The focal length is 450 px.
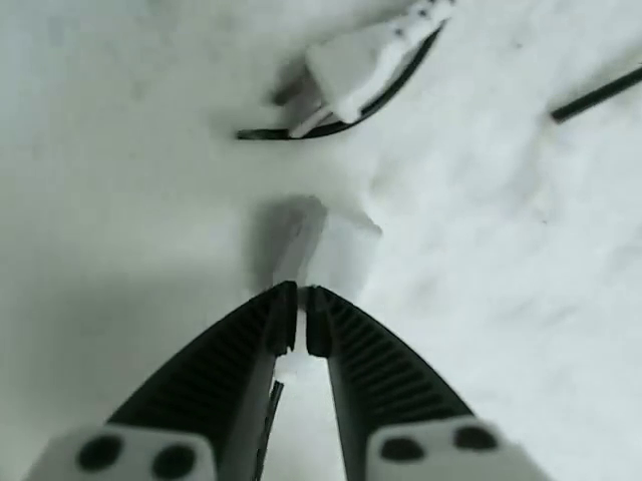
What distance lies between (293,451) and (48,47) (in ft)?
0.52

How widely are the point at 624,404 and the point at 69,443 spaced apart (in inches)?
6.83

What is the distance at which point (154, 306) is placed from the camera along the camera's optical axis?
15.6 cm

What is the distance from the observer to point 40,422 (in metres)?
0.17

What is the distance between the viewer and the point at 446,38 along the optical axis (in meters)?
0.14

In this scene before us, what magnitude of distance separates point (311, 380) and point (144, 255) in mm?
72

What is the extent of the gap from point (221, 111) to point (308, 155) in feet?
0.10

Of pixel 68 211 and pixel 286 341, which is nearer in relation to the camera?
pixel 286 341

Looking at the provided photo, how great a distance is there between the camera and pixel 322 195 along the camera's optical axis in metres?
0.15

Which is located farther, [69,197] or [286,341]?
[69,197]

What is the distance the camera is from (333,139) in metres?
0.14

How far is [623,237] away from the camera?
14.7cm

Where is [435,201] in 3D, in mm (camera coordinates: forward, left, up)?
(146, -38, 11)

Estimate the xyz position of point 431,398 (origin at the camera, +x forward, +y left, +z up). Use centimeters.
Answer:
(8.8, -2.2, -3.2)

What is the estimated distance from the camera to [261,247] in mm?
151

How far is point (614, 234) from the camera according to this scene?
14.7 centimetres

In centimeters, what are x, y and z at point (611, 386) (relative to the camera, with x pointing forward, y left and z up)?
(15.8, -10.3, -5.3)

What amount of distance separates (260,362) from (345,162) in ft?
0.23

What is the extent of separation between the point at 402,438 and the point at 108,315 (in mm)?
119

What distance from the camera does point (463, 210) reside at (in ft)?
0.48
